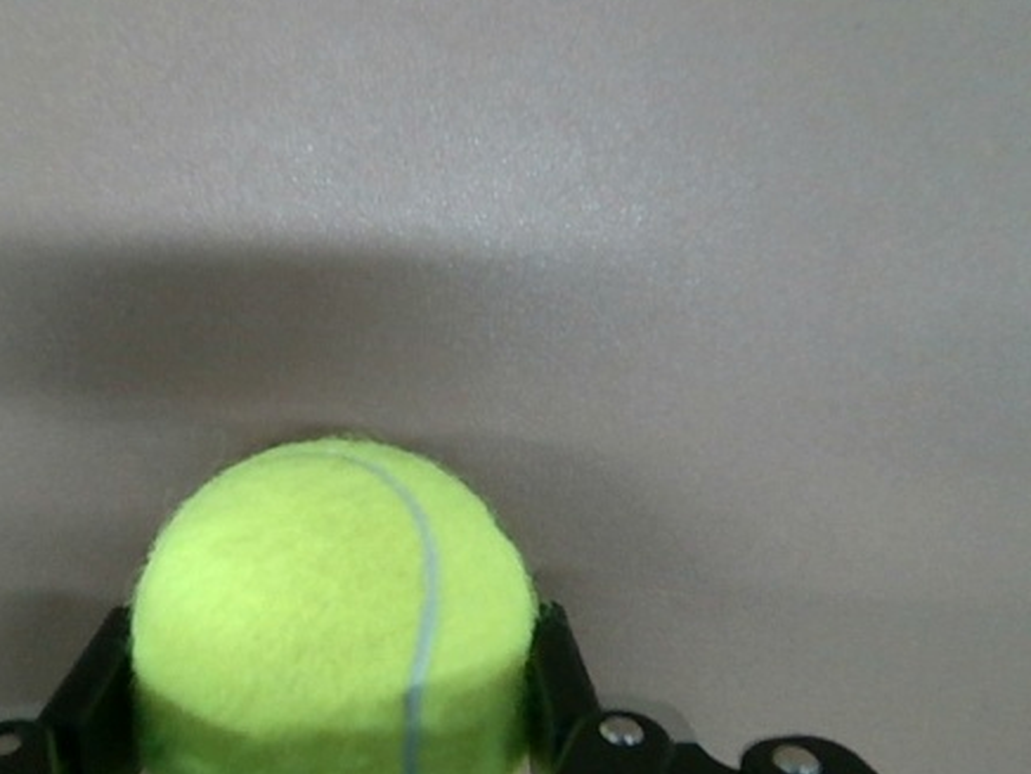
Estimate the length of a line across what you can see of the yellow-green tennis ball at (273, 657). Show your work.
Actual span ≈ 5.8 cm
Edges: (132, 645), (521, 679)
Span in pixels = sqrt((521 - 132)^2 + (679 - 645)^2) = 390 px
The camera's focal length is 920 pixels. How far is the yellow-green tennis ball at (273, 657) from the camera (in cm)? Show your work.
Distance from the camera = focal length * actual span / span in pixels = 920 * 5.8 / 390 = 13.7 cm
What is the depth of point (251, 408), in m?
0.176
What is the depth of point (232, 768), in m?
0.125
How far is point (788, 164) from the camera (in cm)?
17.7
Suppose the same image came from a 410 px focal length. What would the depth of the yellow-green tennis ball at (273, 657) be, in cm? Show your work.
Distance from the camera = focal length * actual span / span in pixels = 410 * 5.8 / 390 = 6.1 cm
